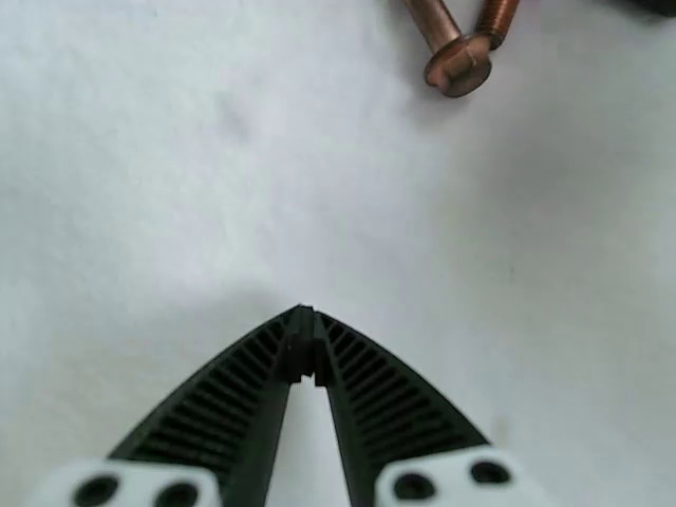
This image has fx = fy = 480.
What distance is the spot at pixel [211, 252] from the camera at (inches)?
roughly 6 in

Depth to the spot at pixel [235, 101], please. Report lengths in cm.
roughly 15 cm

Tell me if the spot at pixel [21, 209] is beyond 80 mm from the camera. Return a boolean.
true

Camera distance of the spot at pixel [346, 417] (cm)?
roughly 9 cm

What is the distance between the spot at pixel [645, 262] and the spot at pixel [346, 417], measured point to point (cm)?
roughly 10 cm

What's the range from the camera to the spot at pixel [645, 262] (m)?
roughly 0.14 m

